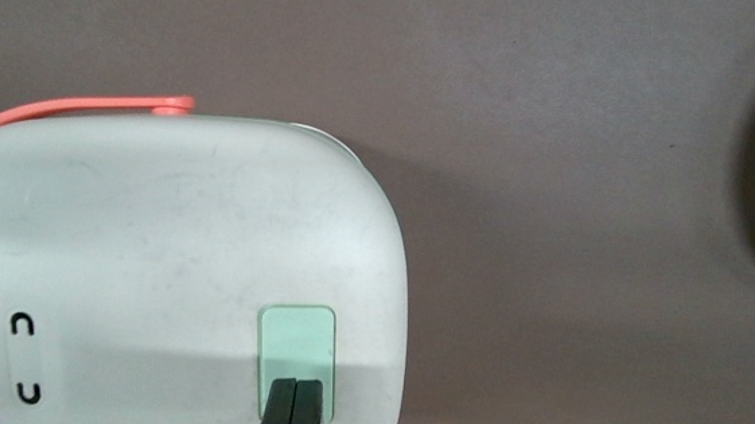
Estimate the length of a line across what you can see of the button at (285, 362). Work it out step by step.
Actual span ≈ 2.5 cm
Opposite edges: (257, 362), (334, 362)
Apparent span = 334 − 257 = 77 px
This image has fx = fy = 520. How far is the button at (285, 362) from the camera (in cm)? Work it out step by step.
Depth = focal length × actual span ÷ apparent span = 520 × 2.5 ÷ 77 = 16.9 cm
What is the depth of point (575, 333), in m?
0.36
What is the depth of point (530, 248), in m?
0.35
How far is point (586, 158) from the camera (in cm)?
33.5
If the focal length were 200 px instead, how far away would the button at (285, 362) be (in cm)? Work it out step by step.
Depth = focal length × actual span ÷ apparent span = 200 × 2.5 ÷ 77 = 6.5 cm
